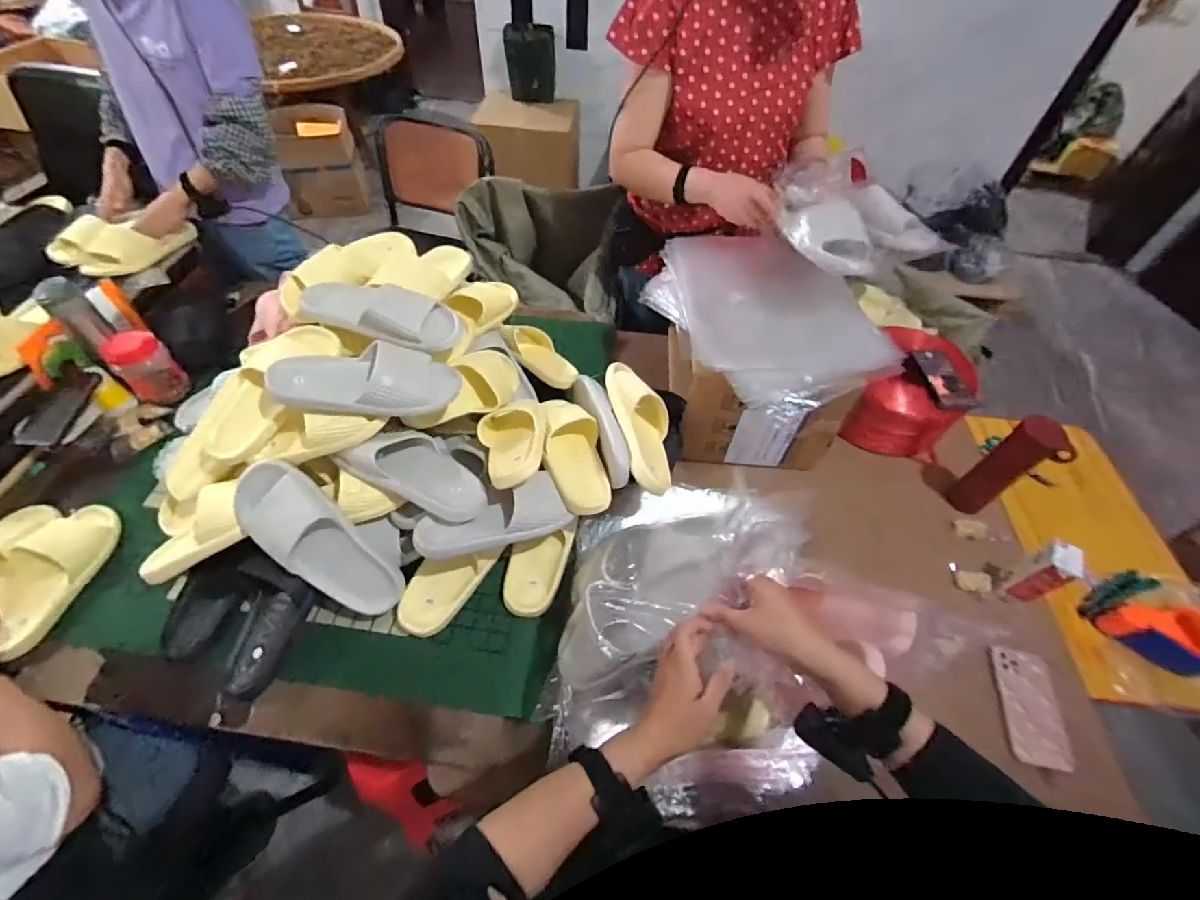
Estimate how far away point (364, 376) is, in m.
0.73
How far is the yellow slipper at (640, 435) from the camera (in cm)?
88.0
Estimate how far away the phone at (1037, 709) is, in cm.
77.1
